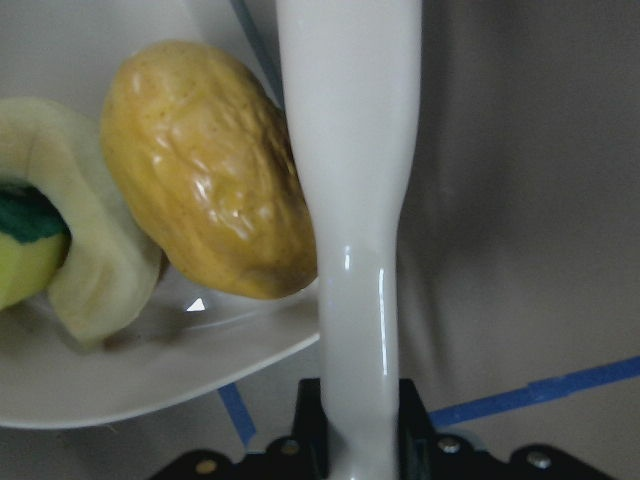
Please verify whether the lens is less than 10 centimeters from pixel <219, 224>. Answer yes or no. No.
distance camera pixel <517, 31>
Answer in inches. 6.9 inches.
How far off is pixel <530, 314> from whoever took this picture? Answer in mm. 203 millimeters.
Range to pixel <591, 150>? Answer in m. 0.184 meters.
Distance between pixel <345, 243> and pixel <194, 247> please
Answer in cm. 5.3 centimeters.
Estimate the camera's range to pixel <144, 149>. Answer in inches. 5.6 inches.
